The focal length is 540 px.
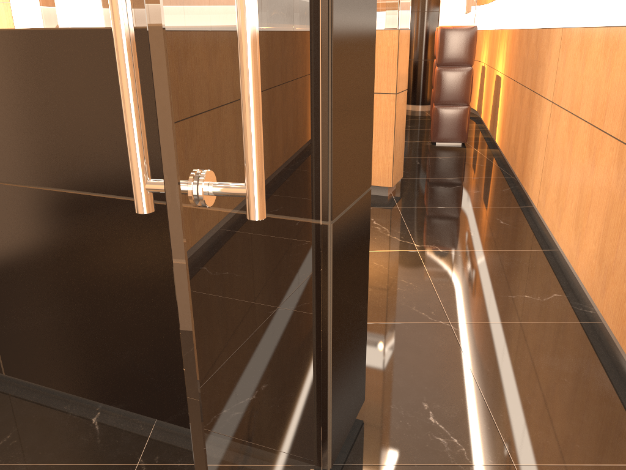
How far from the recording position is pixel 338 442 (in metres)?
1.87

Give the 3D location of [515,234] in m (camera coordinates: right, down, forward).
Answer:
(1.52, -0.01, 4.08)

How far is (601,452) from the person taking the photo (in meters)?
1.96

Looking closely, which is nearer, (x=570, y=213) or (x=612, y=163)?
(x=612, y=163)

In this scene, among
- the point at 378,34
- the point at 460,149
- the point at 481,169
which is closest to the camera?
the point at 378,34

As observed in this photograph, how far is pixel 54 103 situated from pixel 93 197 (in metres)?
0.32

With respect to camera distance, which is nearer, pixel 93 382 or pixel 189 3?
pixel 189 3

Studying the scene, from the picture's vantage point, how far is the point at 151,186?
2.24ft

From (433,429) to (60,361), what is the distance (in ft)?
4.92

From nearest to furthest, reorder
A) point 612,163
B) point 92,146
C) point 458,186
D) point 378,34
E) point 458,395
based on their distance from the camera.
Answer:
1. point 92,146
2. point 458,395
3. point 612,163
4. point 378,34
5. point 458,186

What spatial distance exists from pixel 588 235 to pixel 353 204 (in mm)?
1899

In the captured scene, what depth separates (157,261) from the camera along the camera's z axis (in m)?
1.80

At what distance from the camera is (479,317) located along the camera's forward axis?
9.50ft

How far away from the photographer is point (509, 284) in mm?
3273

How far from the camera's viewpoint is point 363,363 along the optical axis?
207 centimetres

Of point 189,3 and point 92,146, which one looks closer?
point 189,3

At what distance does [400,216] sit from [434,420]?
8.32ft

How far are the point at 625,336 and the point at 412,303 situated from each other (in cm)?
105

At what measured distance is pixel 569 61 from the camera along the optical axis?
142 inches

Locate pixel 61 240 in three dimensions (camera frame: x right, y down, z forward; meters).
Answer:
(-0.90, 0.02, 1.94)

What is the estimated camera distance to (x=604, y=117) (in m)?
2.84

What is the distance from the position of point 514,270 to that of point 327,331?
220 cm

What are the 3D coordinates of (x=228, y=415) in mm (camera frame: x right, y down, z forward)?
(-128, 273, 823)
